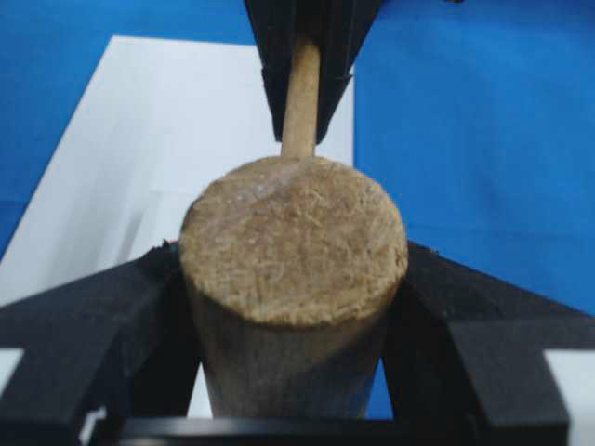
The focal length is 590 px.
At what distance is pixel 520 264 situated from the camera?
400mm

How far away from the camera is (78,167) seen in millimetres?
435

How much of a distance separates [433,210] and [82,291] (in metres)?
0.352

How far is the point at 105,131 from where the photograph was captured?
0.462 metres

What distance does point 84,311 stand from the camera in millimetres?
97

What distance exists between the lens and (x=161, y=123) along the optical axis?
47.2 centimetres

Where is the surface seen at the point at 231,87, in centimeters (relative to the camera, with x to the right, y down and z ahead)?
(-4.8, -11.3, 50.5)

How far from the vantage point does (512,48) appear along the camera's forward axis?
56.8 centimetres

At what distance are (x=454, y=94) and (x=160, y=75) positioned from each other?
0.256 meters

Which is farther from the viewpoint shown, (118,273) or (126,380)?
(118,273)

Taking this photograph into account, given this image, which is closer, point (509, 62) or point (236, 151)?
point (236, 151)

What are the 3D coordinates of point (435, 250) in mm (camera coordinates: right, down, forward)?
(101, 21, 405)

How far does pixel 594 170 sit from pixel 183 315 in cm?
43.1

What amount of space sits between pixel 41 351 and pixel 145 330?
1.8 cm

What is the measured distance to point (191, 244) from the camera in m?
0.104

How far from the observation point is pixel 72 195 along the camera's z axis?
1.370ft

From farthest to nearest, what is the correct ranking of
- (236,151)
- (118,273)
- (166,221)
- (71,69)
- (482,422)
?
1. (71,69)
2. (236,151)
3. (166,221)
4. (118,273)
5. (482,422)

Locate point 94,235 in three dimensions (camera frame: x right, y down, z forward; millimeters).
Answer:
(-129, 10, 395)

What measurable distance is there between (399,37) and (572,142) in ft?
0.622

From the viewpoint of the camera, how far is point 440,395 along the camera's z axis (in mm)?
98

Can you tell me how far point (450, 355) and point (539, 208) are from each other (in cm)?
38.0

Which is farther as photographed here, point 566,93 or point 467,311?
point 566,93

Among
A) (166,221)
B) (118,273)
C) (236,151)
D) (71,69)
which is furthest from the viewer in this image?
(71,69)
